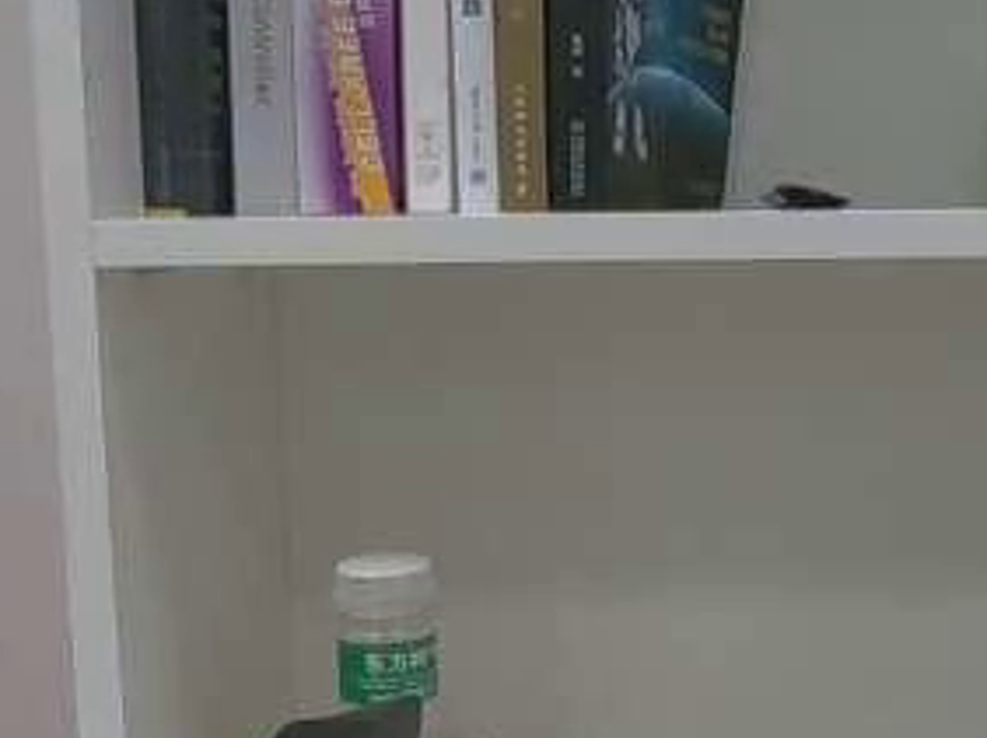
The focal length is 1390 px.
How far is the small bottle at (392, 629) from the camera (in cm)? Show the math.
Real span ~ 3.9 cm
Edge pixels: (337, 629), (435, 629)
Span in the image = 435 - 337 = 98 px
Distance = focal length * real span / span in the image = 1390 * 3.9 / 98 = 55.3 cm
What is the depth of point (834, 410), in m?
0.768
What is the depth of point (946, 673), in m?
0.786
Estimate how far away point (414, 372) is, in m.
0.764
